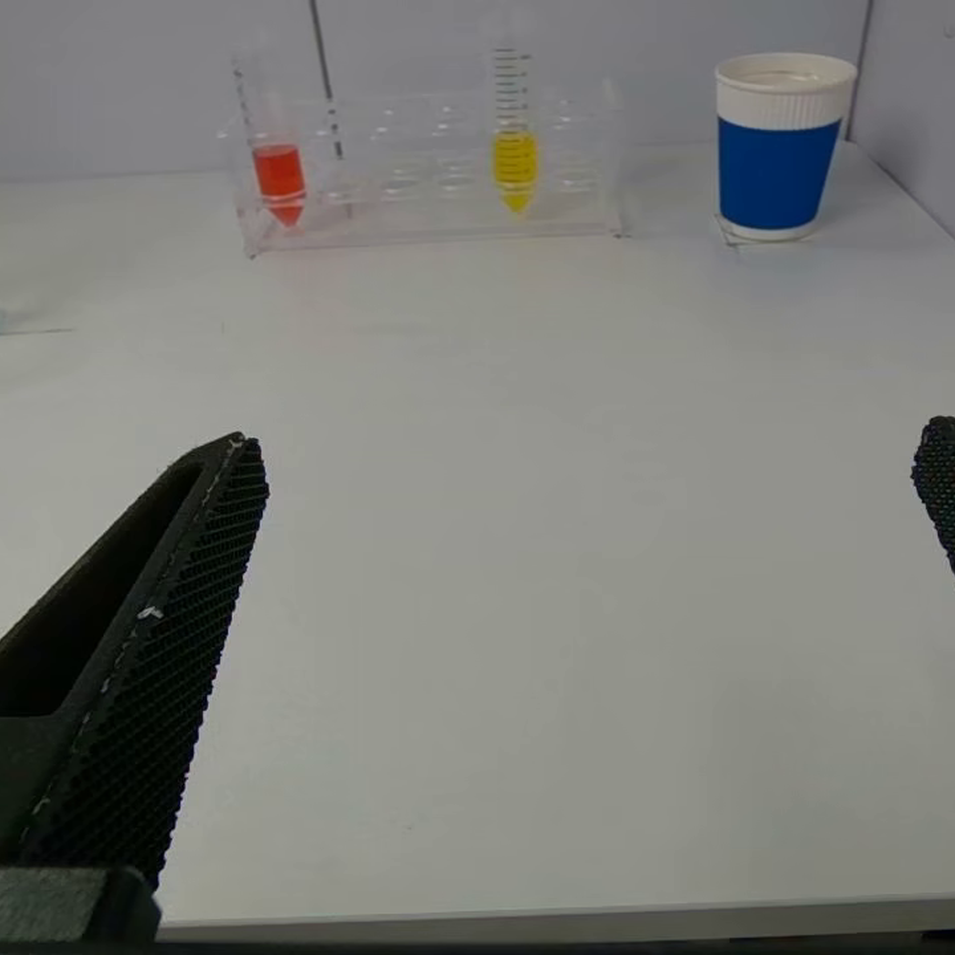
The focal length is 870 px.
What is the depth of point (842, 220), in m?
0.545
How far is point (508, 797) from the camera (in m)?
0.241
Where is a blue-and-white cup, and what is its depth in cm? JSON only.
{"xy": [785, 90], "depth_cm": 45.7}
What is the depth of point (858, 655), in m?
0.274
